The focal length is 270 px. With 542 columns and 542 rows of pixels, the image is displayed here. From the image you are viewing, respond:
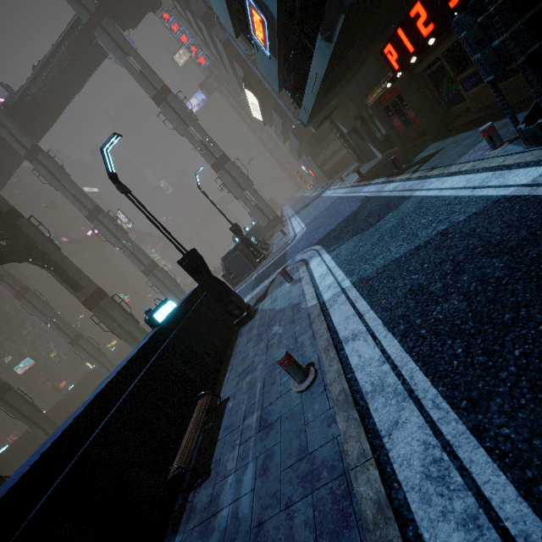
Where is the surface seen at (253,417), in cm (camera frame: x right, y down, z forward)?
(-29, 243, 448)

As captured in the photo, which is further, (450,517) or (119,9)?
(119,9)

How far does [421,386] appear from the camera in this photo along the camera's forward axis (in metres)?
2.79

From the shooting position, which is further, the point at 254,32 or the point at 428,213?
the point at 254,32

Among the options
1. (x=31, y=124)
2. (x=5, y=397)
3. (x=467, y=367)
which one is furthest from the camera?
(x=31, y=124)

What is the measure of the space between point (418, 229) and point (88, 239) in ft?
267

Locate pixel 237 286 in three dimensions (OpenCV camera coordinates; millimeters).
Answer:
(-2116, 991, 17141)

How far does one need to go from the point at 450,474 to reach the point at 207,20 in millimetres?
37559

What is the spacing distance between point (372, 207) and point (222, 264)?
10.7 metres

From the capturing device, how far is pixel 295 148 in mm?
33688

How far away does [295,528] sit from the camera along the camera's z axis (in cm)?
256

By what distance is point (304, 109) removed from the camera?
36.9 feet

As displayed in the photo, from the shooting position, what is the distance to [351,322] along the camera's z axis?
466cm

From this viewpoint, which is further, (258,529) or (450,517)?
(258,529)

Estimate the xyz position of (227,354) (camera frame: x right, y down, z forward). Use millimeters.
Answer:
(-1294, 2475, 8039)

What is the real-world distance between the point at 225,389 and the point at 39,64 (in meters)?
42.5

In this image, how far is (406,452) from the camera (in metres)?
2.40

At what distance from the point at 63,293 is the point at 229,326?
79.1 m

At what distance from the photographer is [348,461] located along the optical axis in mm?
2682

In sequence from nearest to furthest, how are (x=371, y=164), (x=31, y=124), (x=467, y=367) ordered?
(x=467, y=367)
(x=371, y=164)
(x=31, y=124)

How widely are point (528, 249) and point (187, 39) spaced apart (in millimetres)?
47479

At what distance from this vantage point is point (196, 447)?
5.04m

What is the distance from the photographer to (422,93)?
966cm
